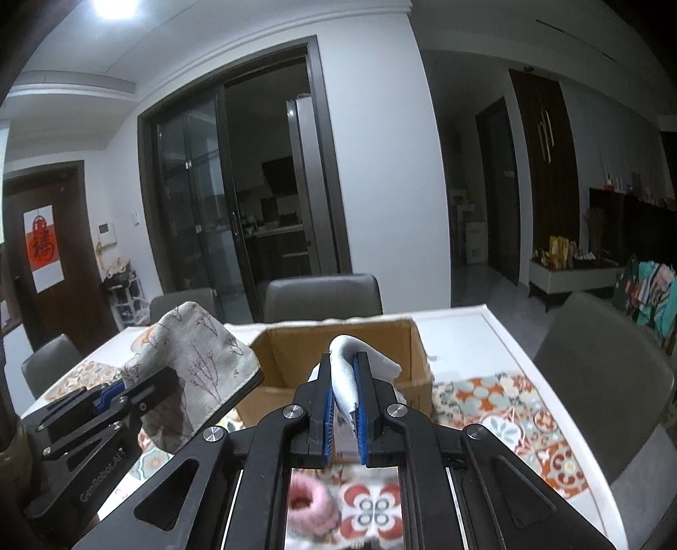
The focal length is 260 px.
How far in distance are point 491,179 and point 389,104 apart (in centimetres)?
227.0

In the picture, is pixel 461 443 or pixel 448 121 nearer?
pixel 461 443

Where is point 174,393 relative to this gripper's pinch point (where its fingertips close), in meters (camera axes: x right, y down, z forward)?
(-0.112, 0.031, 0.007)

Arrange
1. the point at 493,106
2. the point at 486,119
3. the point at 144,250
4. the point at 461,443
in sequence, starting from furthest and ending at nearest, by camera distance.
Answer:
the point at 486,119 > the point at 493,106 > the point at 144,250 > the point at 461,443

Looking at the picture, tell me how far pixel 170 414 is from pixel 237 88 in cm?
220.4

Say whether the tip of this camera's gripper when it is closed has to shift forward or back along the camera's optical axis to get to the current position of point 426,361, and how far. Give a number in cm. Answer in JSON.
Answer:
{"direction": "forward", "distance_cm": 13.7}

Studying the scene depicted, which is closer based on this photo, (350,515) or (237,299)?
(350,515)

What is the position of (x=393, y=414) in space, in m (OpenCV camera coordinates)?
(0.016, 0.039, 0.075)

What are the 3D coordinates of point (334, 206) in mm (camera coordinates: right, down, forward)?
(-44, -473, 1404)

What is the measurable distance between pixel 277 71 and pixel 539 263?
8.623ft

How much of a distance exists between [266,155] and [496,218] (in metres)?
3.211

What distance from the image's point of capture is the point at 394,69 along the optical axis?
3.464 feet

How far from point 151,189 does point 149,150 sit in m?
0.342

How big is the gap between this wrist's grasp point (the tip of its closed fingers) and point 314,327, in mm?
262

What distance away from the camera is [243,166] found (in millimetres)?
3318

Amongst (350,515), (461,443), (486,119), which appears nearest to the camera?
(461,443)

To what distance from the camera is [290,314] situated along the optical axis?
2.571 feet

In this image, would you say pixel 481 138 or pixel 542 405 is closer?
pixel 542 405

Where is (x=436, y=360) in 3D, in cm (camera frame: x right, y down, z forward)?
(18.8, 13.8, 48.9)

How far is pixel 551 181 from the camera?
1.682m

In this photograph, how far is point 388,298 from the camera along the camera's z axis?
154.8 cm

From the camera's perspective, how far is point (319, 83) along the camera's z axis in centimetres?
114.5

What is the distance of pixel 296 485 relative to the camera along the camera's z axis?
0.233m

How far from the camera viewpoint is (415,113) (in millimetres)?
1148

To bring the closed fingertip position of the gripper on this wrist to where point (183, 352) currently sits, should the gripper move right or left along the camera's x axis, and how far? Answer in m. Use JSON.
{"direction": "left", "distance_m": 0.108}

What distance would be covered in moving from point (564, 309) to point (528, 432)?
298 millimetres

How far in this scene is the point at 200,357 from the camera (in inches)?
6.01
